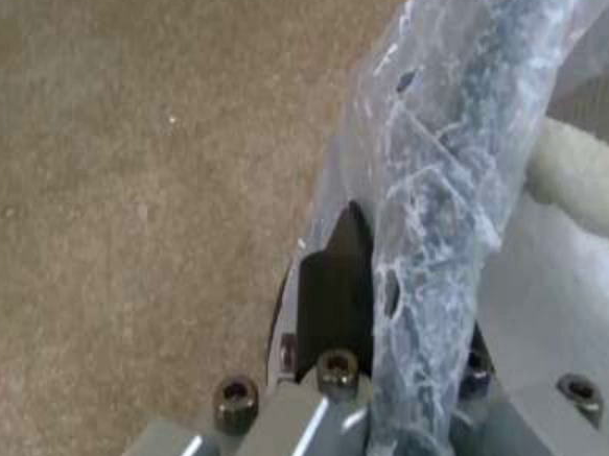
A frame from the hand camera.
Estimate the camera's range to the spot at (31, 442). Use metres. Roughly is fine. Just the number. 0.38
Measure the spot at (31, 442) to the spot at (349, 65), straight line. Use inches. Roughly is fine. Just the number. 14
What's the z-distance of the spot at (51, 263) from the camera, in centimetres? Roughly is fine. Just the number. 43
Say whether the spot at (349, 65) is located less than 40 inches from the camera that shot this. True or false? True
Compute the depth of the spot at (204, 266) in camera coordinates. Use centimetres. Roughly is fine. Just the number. 42
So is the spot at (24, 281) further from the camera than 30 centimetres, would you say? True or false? True
